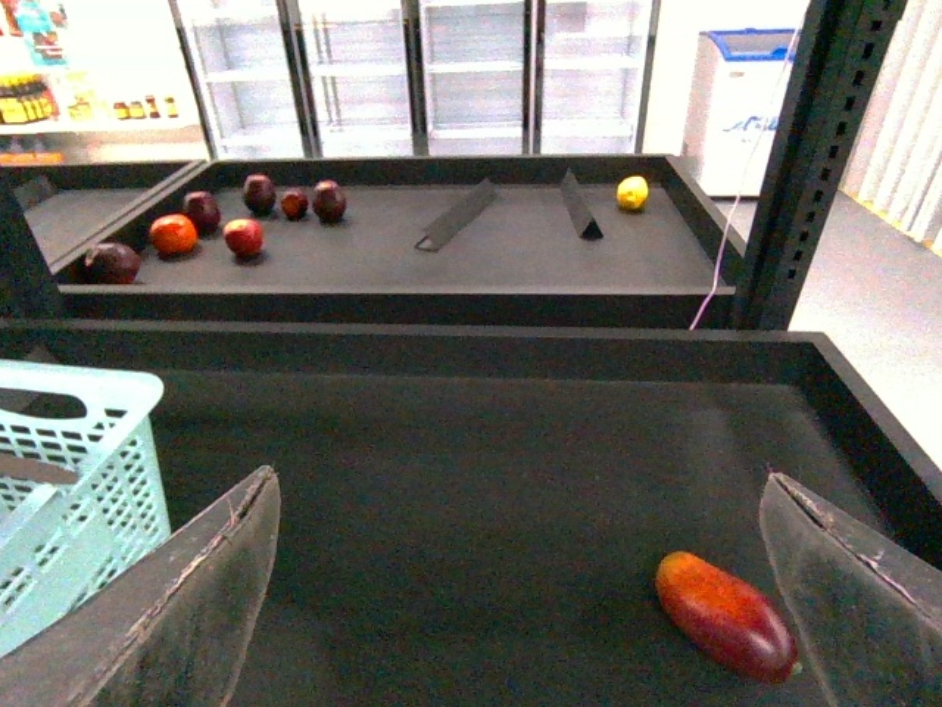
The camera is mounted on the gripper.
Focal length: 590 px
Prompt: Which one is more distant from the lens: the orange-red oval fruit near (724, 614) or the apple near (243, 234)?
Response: the apple

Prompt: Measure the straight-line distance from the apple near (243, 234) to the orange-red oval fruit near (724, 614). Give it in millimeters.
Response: 1040mm

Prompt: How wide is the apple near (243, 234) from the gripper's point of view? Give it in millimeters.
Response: 69mm

